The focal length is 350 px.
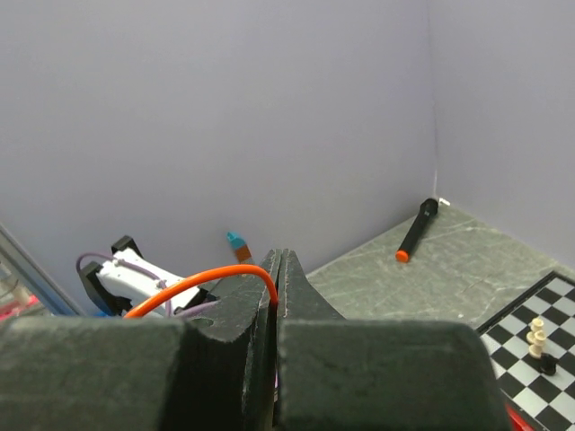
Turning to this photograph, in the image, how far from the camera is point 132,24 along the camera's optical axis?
1.884 ft

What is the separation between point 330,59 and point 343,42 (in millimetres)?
46

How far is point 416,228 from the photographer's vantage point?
3.150 feet

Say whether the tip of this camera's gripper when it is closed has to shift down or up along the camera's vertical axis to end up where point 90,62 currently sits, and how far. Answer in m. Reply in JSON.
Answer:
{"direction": "up", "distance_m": 0.266}

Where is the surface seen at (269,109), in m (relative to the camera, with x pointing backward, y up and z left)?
(-0.746, 0.221, 0.053)

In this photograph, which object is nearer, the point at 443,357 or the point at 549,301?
the point at 443,357

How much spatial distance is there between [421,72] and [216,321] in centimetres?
95.8

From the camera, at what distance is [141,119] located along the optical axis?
2.109 feet

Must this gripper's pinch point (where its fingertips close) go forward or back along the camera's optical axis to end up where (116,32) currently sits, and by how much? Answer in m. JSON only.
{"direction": "forward", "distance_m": 0.421}

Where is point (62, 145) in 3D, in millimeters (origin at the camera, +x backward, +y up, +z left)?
(-604, 117, 400)

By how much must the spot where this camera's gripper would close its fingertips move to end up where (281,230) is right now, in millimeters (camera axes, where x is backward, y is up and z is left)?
(-753, -24, 27)

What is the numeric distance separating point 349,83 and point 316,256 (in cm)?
46.2

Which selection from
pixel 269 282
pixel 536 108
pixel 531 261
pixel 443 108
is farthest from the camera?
pixel 443 108

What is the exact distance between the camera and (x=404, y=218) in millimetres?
1092

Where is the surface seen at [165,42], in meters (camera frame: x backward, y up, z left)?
(-0.607, 0.296, 0.222)

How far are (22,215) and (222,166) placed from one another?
0.372 metres

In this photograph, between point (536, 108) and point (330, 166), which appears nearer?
point (536, 108)

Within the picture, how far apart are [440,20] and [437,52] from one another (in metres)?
0.073

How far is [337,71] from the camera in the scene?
2.560 feet

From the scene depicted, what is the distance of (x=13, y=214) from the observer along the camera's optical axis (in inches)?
24.21

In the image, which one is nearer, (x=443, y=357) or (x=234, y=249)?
(x=443, y=357)

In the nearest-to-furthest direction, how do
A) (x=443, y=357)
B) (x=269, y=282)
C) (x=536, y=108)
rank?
(x=443, y=357), (x=269, y=282), (x=536, y=108)

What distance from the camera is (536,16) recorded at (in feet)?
2.037

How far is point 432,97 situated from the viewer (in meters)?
0.939

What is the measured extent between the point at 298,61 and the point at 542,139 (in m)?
0.523

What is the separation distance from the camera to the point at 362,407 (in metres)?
0.029

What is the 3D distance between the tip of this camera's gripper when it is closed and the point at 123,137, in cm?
60.2
